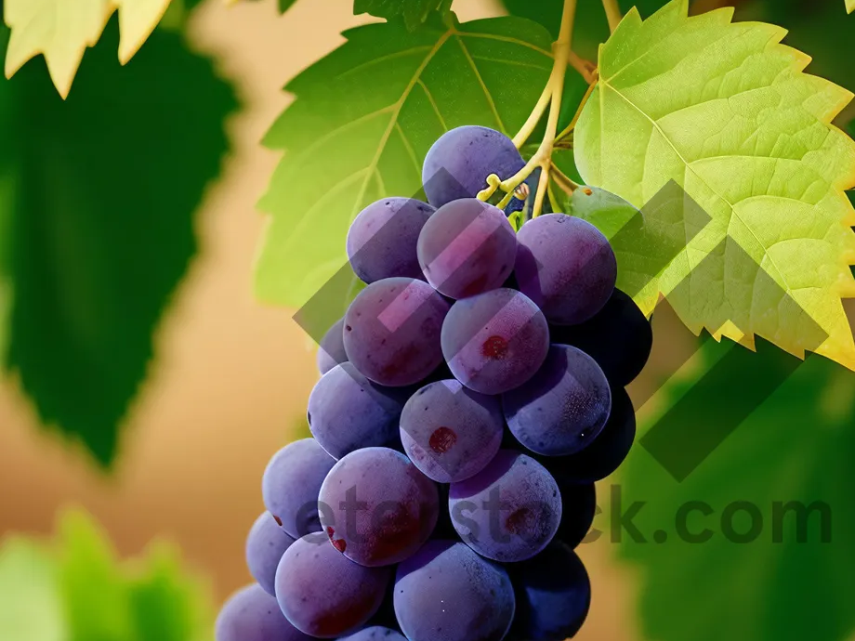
depth of the yellow-green leaf at (731,174)
25.5 centimetres
Estimate how far from the lens the purple grape at (453,602) is.
24.7 centimetres
Distance between the grape stem at (545,97) and the spot at (489,331) please
5.1 centimetres
The grape cluster at (428,501) is how far from the yellow-green leaf at (731,174)?
6.9 centimetres
